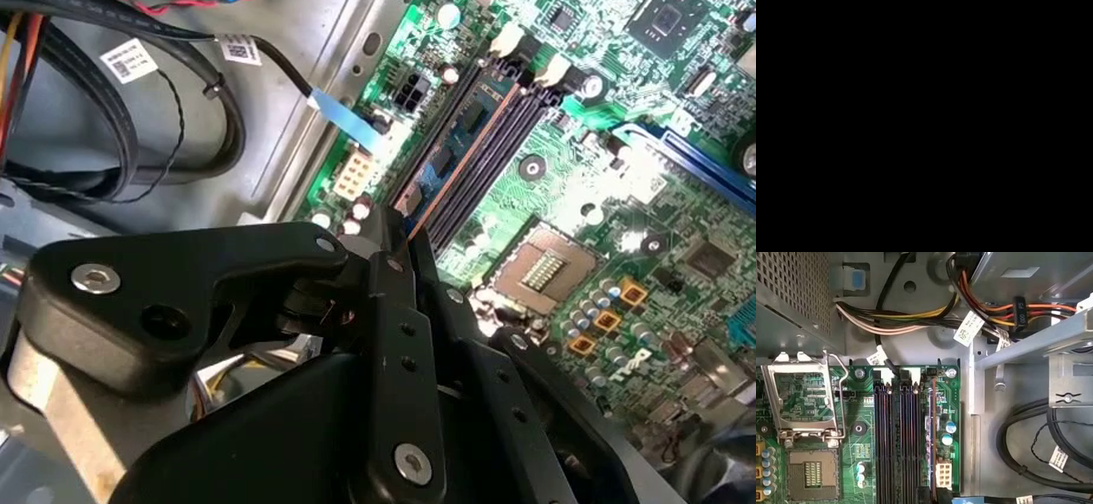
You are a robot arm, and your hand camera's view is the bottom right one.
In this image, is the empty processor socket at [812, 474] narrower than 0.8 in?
no
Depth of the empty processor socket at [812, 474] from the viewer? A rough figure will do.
9 in
